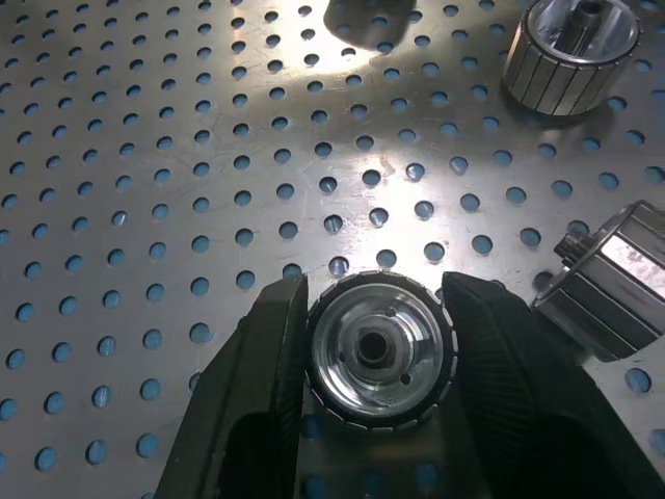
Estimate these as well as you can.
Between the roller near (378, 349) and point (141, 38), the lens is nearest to the roller near (378, 349).
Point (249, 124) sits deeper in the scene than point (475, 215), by 25 millimeters.
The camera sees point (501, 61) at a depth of 154 millimeters.
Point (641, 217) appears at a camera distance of 91 millimeters.
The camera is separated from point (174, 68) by 170 millimeters.
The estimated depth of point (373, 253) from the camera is 128 millimeters.
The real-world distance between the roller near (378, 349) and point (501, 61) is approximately 123 millimeters.
